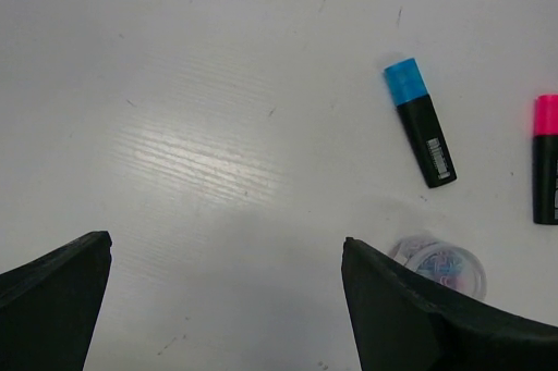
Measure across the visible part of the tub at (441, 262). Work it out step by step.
Real span ≈ 6.8 cm
Opposite edges: (397, 242), (485, 281)
Span in pixels = √((485 - 397)² + (281 - 242)²) = 96 px
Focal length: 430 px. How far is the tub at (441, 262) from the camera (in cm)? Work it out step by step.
Distance = focal length × real span / span in pixels = 430 × 6.8 / 96 = 30.5 cm
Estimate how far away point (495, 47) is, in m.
0.355
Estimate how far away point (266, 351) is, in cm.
34.9
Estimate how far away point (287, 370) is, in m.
0.349
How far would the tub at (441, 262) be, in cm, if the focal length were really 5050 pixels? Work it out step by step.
Distance = focal length × real span / span in pixels = 5050 × 6.8 / 96 = 357.7 cm
